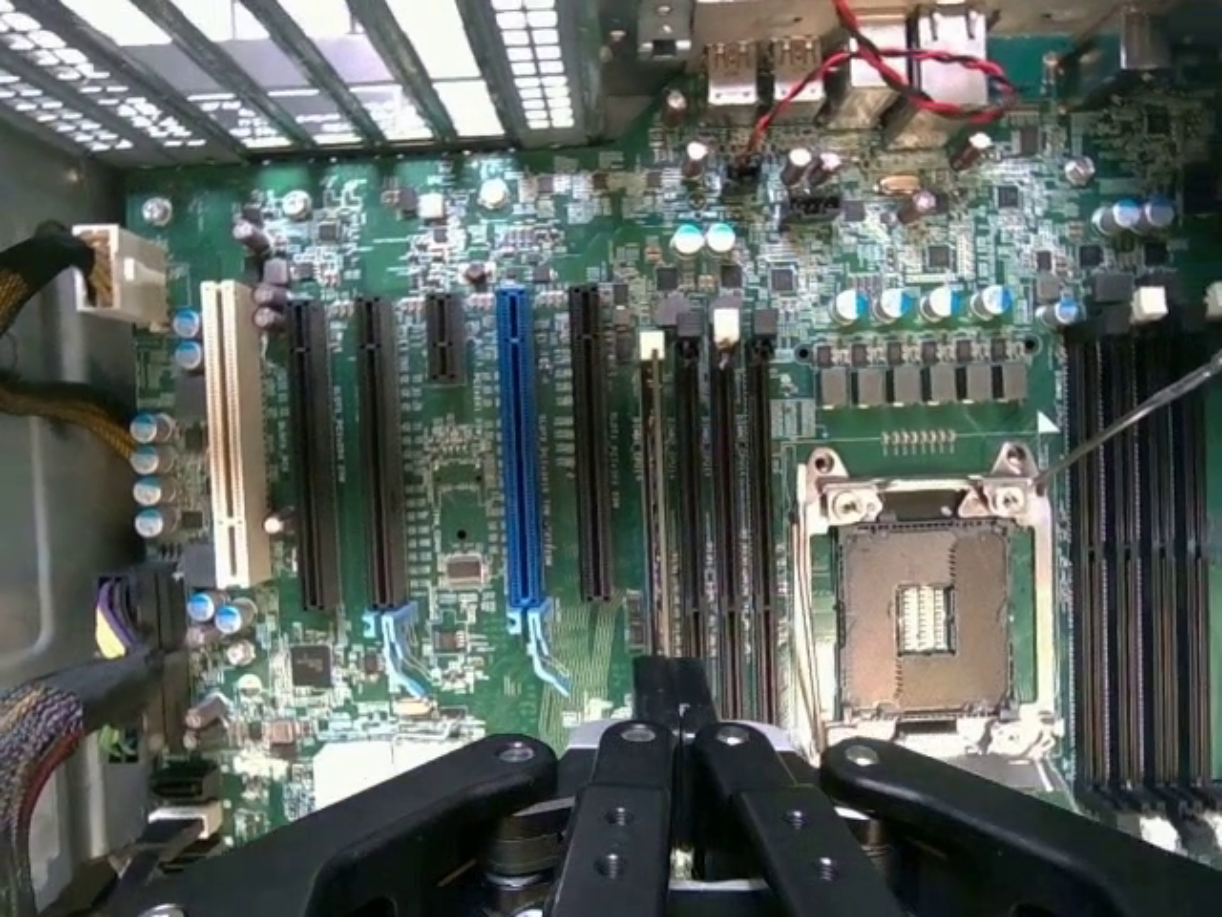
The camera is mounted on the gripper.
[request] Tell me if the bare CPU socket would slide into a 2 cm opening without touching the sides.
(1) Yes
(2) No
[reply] 2
